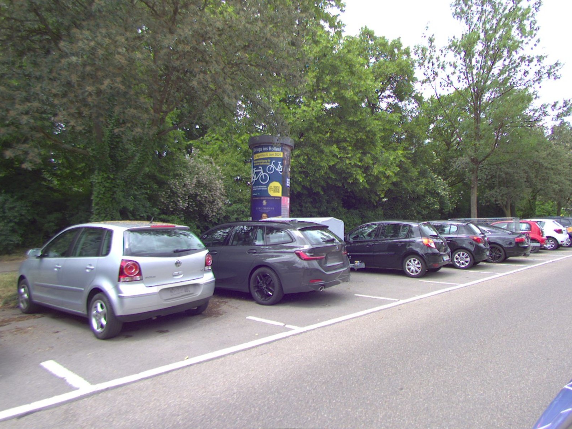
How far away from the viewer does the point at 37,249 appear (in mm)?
5490

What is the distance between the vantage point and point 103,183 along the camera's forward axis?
880cm

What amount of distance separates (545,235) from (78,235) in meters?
18.1

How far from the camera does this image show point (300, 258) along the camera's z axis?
5.93 m

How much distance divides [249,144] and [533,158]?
75.3 feet

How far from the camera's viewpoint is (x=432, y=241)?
908 centimetres

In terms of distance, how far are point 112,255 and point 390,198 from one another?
919 inches

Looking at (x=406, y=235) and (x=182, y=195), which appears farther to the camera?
(x=182, y=195)

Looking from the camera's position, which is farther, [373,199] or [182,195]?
[373,199]

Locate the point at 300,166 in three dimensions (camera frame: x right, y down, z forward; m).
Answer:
(0.84, -2.64, 20.02)

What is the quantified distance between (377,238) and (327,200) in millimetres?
11000

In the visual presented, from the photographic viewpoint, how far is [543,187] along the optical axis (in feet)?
91.5

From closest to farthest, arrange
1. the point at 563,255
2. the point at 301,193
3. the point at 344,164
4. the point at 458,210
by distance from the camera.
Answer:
1. the point at 563,255
2. the point at 344,164
3. the point at 301,193
4. the point at 458,210

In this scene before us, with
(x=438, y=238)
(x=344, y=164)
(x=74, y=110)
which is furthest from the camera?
(x=344, y=164)

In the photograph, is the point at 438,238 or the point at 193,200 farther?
the point at 193,200

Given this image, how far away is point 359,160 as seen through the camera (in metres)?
18.7

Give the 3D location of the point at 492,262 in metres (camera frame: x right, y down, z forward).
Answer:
(7.07, 1.56, 12.04)

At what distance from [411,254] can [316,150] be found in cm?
1089

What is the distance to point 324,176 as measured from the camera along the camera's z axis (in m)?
19.0

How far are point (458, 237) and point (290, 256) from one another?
7130 millimetres

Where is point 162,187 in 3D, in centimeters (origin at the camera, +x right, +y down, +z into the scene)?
(-532, -111, 1543)

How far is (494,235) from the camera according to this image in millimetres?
12280

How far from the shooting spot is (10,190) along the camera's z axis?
41.6 ft
